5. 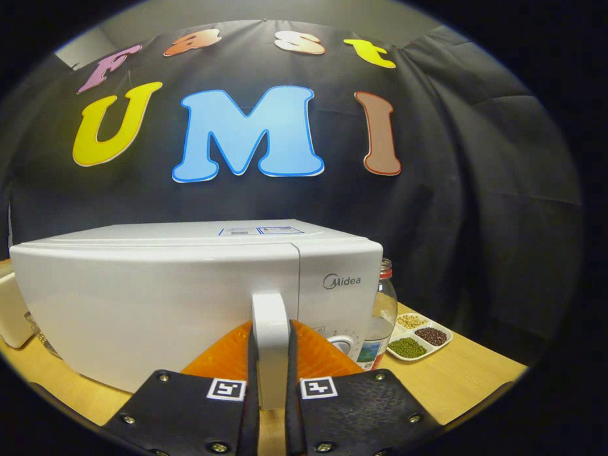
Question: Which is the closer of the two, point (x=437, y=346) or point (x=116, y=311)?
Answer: point (x=116, y=311)

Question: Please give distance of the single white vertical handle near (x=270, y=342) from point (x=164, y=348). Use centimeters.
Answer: 9.0 centimetres

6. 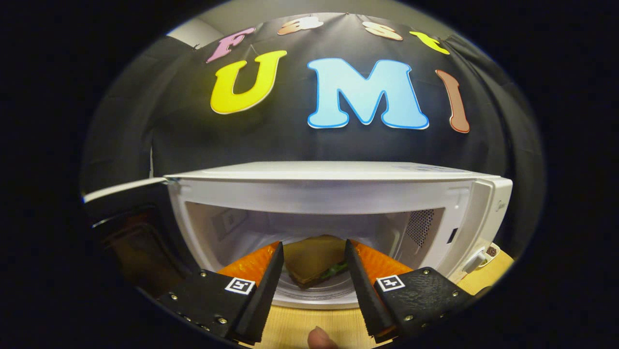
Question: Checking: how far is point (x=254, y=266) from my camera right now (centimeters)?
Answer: 9.7 centimetres

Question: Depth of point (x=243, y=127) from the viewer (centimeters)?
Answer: 44.7 centimetres

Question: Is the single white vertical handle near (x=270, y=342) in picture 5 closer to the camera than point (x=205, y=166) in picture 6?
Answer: yes

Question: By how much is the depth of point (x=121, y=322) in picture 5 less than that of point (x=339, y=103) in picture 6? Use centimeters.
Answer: 29.3 centimetres

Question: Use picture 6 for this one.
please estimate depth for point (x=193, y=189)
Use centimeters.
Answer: 11.8 centimetres

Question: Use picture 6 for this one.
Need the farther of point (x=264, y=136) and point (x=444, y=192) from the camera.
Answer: point (x=264, y=136)

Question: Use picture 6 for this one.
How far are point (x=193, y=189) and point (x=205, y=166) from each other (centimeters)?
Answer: 47.2 centimetres

